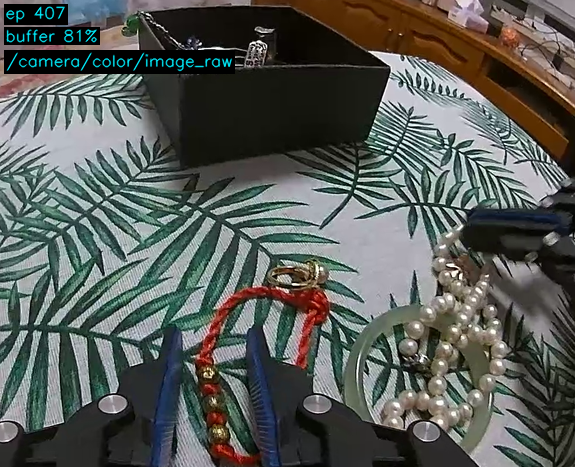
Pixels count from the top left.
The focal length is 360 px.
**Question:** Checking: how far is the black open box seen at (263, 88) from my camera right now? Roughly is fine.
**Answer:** 17 cm

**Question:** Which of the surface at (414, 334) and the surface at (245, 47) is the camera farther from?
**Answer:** the surface at (245, 47)

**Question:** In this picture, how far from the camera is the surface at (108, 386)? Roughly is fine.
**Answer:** 11 cm

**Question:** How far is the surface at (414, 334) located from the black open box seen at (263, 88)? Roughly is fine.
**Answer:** 13 cm

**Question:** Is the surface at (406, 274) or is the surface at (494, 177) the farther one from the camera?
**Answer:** the surface at (494, 177)

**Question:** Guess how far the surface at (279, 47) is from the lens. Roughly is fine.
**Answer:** 28 cm

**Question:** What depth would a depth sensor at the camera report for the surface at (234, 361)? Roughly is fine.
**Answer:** 12 cm

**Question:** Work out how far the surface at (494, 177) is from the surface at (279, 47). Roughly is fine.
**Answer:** 20 cm

